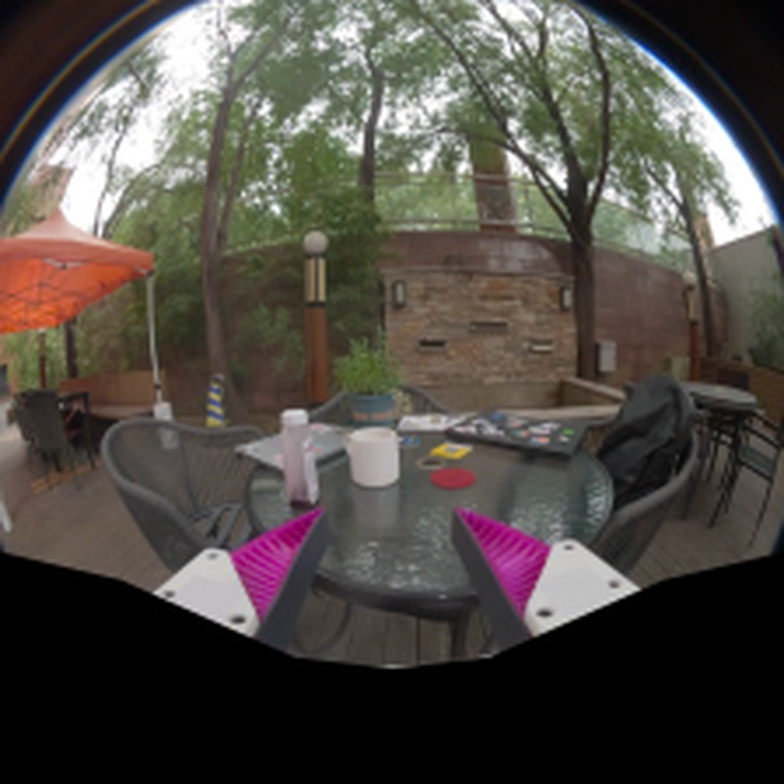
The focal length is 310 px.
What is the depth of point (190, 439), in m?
0.95
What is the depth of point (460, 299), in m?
3.52
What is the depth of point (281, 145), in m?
2.69
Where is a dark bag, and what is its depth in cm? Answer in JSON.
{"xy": [645, 446], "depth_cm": 56.0}
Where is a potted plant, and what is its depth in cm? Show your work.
Position in the image: (369, 376)
Opposite edges: (337, 381), (397, 381)
Span in the image = 397 - 337 = 60 px
Physical span ~ 18.0 cm
Depth = focal length * physical span / span in the image = 310 * 18.0 / 60 = 93.0 cm
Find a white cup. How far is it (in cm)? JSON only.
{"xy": [372, 453], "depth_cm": 55.6}
